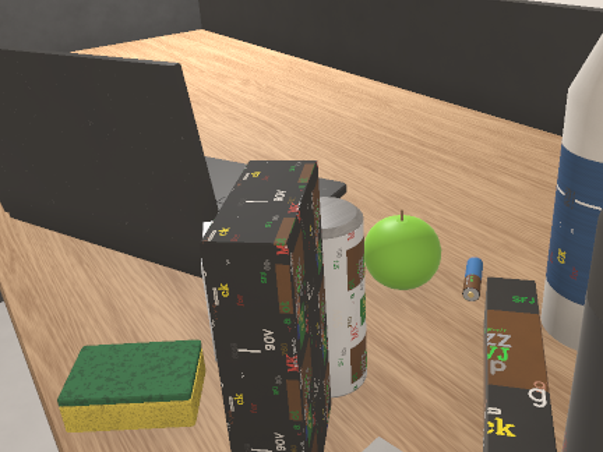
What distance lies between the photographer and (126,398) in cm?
41.5

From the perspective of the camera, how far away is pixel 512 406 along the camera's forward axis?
36.6 centimetres

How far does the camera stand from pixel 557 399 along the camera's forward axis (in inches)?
16.97

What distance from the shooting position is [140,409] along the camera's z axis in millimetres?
420

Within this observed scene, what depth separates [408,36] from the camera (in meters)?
1.045

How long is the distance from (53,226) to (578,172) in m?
0.531

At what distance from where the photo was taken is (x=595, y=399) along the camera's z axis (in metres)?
0.277

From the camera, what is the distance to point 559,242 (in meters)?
0.455

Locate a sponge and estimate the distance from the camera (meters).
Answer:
[134,387], 0.423 meters

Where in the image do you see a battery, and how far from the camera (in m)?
[472, 279], 0.537 m

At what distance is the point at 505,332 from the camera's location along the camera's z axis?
42.4 centimetres

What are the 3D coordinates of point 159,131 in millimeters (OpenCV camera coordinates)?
(-114, -76, 500)

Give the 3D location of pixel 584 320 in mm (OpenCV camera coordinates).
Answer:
(125, 41, 282)

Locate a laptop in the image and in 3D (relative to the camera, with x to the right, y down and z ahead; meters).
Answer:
(92, 147), at (-0.188, -0.072, 0.561)

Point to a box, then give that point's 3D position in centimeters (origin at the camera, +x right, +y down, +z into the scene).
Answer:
(271,336), at (-1.4, 5.1, 29.6)
